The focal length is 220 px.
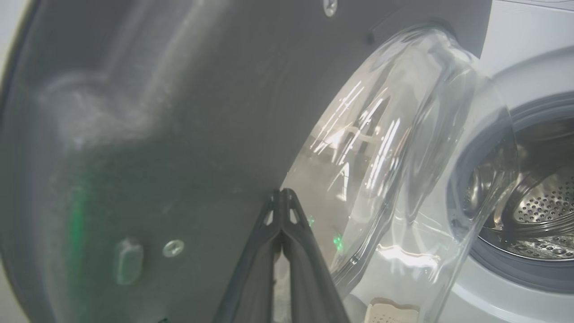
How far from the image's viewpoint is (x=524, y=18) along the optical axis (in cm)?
26.2

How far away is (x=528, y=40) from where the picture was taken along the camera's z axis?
269mm

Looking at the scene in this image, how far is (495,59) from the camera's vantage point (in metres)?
0.293

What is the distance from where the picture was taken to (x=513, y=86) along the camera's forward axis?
288mm
